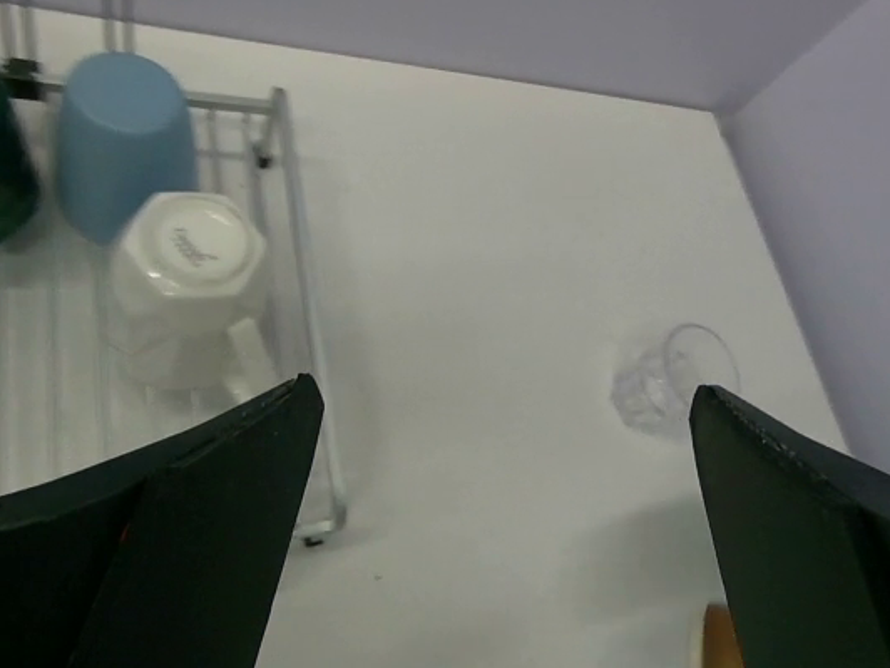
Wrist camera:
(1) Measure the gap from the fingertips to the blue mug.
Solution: The gap from the gripper tips to the blue mug is around 28.7 cm.
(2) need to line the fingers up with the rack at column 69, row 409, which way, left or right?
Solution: To line up with the rack, the gripper must shift left.
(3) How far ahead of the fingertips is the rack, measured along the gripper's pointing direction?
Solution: Depth-wise, along the approach, the rack lies in front of the fingers by 12.4 cm.
